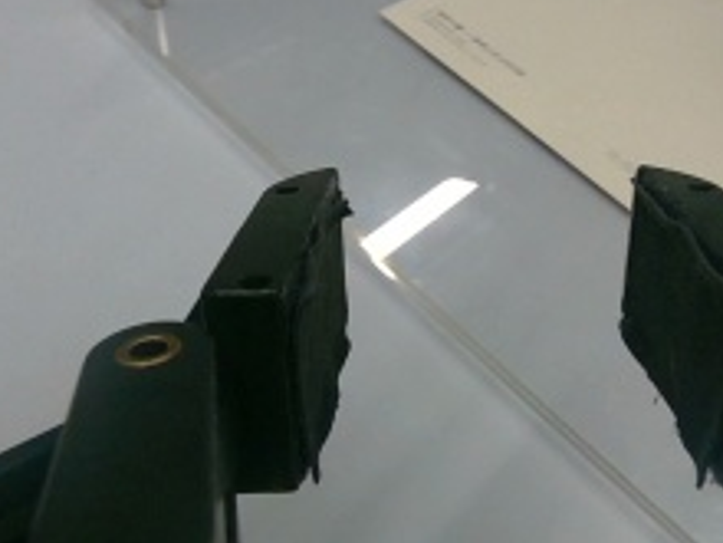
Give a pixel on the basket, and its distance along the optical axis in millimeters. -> Basket not visible.
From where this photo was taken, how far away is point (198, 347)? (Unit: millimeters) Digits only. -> 79
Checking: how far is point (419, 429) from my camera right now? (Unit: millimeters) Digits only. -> 165
